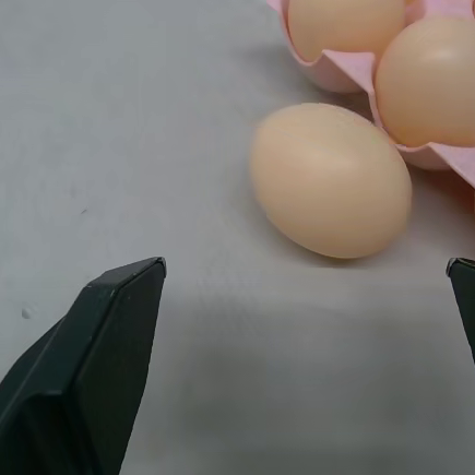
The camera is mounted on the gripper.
(1) distance from camera to the egg @ 330,177? Report lengths in cm.
Solution: 11.2cm
(2) Width of the egg @ 330,177 greater than 7cm?
Solution: no
